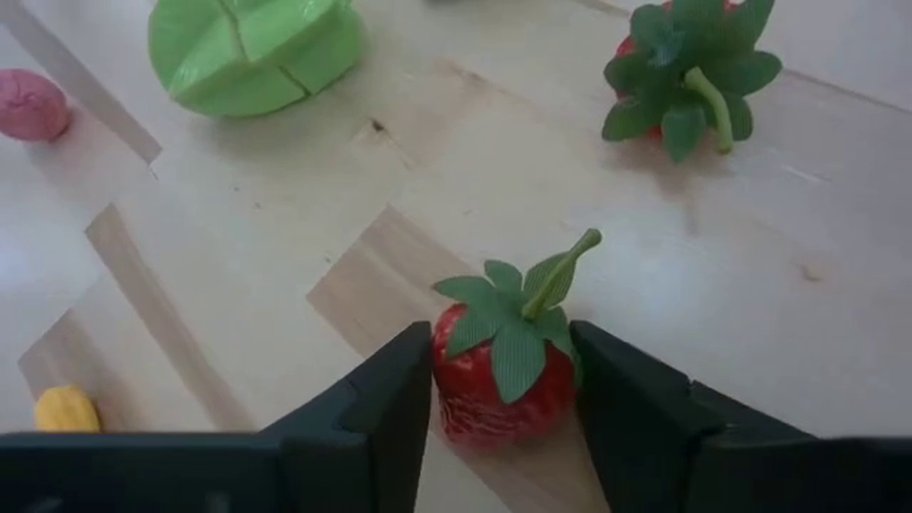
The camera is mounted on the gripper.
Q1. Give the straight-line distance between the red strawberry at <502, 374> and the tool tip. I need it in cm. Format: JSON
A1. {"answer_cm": 1.7}

